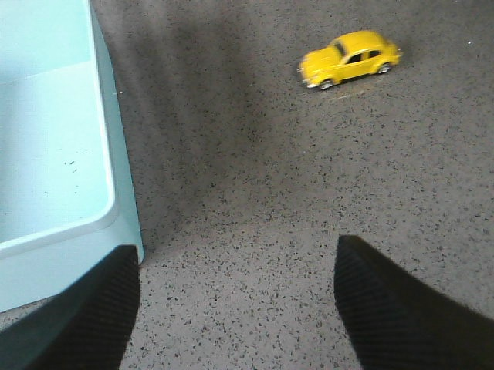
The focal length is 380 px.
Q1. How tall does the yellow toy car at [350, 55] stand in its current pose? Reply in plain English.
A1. As it sits, the yellow toy car at [350, 55] is 0.045m tall.

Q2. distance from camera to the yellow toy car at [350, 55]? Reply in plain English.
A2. From the viewpoint of this photo, the yellow toy car at [350, 55] is 0.404m away.

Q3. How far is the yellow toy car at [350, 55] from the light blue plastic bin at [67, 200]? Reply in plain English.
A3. Measured point to point, the yellow toy car at [350, 55] and the light blue plastic bin at [67, 200] are 0.321m apart.

